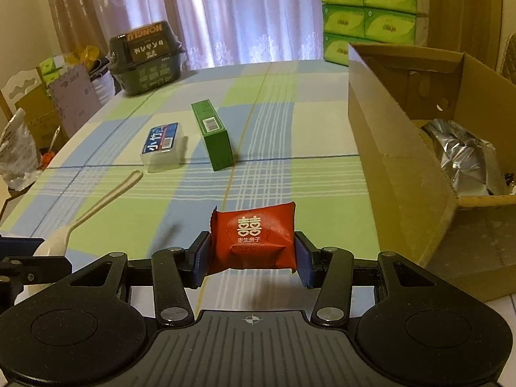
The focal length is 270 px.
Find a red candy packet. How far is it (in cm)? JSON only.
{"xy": [252, 233], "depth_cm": 13.7}
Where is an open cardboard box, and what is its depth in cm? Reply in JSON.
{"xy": [394, 148], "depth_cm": 18.0}
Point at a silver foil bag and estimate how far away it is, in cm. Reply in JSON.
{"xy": [466, 155], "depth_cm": 20.5}
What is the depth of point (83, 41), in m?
1.437
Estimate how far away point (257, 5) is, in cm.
130.3
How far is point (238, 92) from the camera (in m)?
0.556
